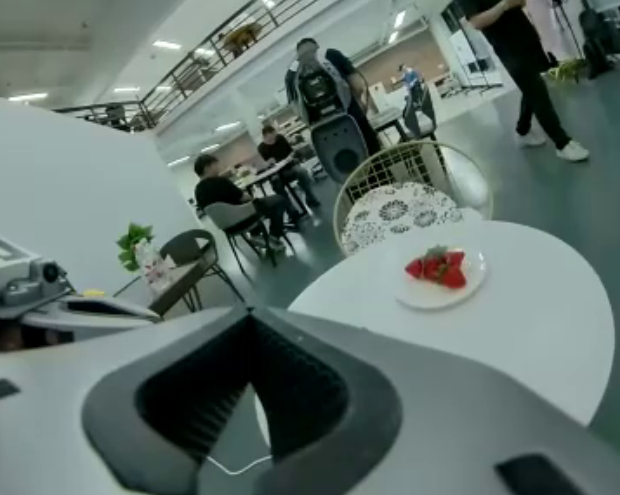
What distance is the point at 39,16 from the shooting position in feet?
6.117

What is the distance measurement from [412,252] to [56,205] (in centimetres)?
286.8

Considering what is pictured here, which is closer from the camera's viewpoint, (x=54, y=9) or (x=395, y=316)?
(x=395, y=316)

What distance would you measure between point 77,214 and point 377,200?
8.855 ft

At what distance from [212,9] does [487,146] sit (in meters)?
5.148

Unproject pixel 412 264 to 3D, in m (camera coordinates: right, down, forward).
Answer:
(0.172, 0.032, 0.450)

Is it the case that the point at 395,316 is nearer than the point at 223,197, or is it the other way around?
the point at 395,316

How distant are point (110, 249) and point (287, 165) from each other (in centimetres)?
219.4

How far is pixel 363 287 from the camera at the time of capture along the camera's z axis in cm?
50.5

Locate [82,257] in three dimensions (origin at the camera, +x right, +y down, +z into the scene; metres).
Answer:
(-2.038, 0.204, 1.893)

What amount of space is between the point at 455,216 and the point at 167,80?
6266 mm

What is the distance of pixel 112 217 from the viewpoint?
92.95 inches

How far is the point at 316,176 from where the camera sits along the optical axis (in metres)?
3.802

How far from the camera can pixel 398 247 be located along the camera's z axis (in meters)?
0.558

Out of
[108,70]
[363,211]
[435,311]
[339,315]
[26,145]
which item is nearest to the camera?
[435,311]

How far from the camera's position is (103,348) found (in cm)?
6.3

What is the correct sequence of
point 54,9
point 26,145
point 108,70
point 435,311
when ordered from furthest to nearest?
point 108,70 > point 54,9 > point 26,145 > point 435,311

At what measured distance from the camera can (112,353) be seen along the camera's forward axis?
0.202 ft

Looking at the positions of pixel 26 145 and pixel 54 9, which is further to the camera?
pixel 54 9

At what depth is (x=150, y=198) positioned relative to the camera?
303.8 cm

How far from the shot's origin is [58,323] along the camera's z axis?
0.141m

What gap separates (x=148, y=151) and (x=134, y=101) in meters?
2.676

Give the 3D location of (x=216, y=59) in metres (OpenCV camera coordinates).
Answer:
(-1.834, -3.820, 4.260)
